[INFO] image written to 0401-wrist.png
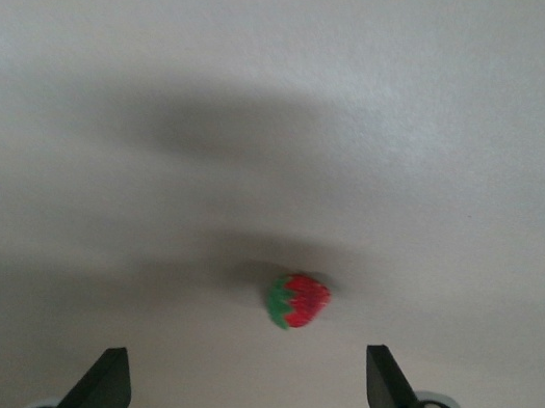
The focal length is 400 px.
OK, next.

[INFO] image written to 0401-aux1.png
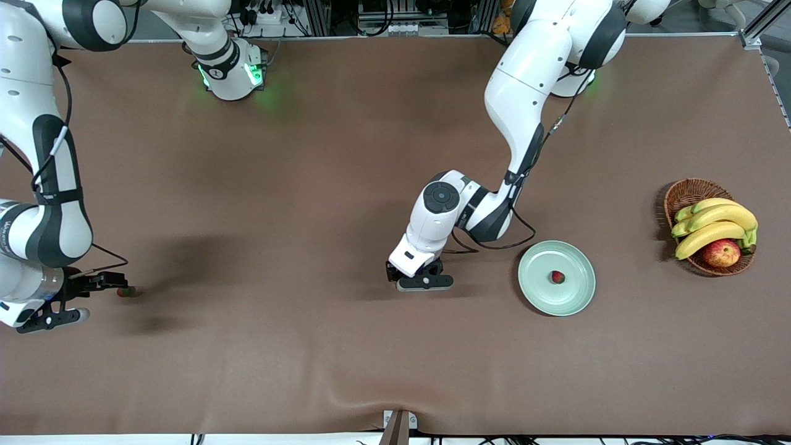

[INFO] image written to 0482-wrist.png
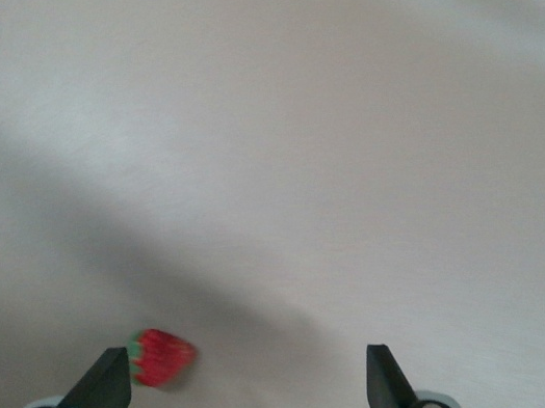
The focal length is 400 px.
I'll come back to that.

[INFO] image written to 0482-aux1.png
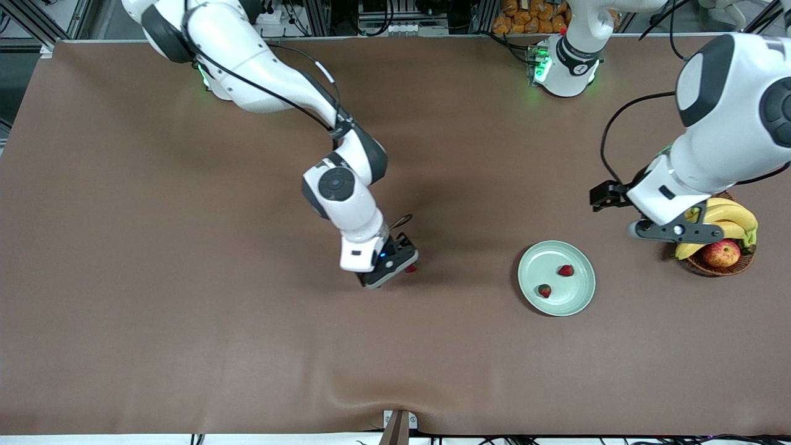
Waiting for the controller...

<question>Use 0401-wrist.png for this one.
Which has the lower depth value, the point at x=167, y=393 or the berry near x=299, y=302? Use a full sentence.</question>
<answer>Looking at the point at x=167, y=393 and the berry near x=299, y=302, what sits nearer the lens is the berry near x=299, y=302.</answer>
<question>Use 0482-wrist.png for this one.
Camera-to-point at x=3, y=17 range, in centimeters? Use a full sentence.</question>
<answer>The photo places the point at x=3, y=17 at a depth of 31.4cm.</answer>
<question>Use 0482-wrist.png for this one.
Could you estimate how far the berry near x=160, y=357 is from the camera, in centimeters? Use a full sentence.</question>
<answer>The berry near x=160, y=357 sits 23.4cm from the camera.</answer>
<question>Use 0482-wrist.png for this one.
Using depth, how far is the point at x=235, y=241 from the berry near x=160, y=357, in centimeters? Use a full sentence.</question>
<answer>From the point at x=235, y=241 to the berry near x=160, y=357 it is 8.1cm.</answer>
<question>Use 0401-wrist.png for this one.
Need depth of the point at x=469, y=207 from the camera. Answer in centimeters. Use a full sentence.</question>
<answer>The camera sees the point at x=469, y=207 at a depth of 22.8cm.</answer>
